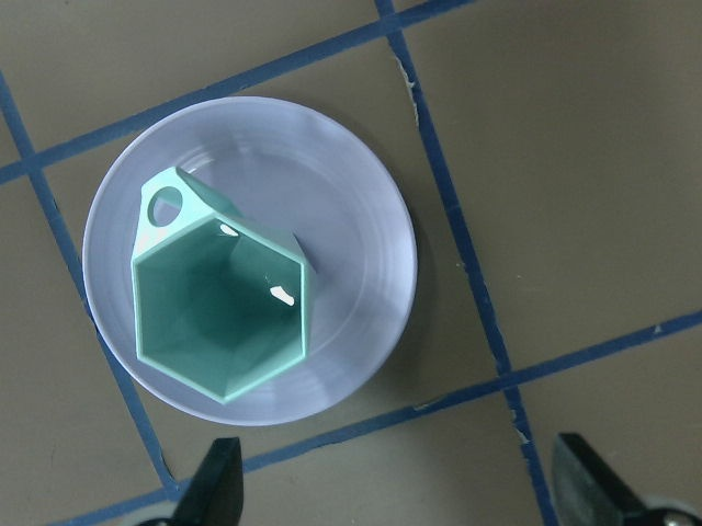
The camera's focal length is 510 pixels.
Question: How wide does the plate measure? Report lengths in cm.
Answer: ~20.0 cm.

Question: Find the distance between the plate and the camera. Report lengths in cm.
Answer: ~31.8 cm.

